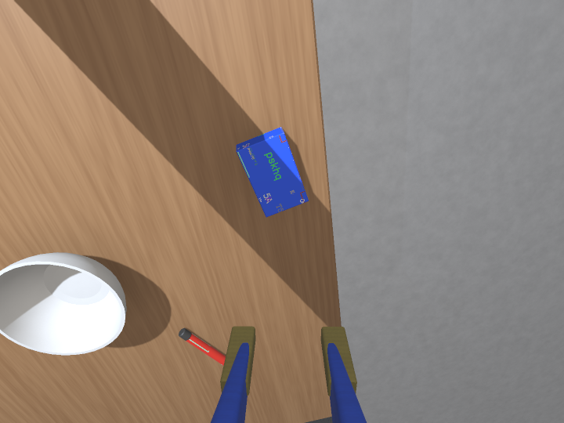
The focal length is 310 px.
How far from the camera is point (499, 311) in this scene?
182.8 centimetres

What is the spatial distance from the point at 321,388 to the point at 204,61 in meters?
0.46

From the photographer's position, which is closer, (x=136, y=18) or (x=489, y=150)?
(x=136, y=18)

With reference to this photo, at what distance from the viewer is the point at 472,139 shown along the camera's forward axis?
1277 millimetres

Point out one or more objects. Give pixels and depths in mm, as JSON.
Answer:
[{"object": "box", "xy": [272, 171], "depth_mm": 270}, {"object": "pen", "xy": [202, 345], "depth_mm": 378}, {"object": "bowl", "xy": [60, 304], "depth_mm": 324}]

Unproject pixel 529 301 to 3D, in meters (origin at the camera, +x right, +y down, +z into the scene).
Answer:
(1.467, 0.532, 1.820)

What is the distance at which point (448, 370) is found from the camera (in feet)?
6.74

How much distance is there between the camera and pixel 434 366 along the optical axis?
201.1 centimetres

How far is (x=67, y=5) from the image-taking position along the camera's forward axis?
0.707 ft

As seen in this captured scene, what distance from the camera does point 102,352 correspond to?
37.5cm

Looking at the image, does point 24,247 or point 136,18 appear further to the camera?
point 24,247

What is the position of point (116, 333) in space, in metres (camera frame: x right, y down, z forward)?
(-0.163, 0.120, 0.302)

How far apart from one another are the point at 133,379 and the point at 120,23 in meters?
0.41

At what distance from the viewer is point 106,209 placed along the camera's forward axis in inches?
11.39

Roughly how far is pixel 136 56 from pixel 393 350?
2.06m

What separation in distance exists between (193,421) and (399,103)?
1.17m

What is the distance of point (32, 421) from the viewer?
417 millimetres

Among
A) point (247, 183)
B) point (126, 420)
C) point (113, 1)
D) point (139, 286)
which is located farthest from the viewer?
point (126, 420)
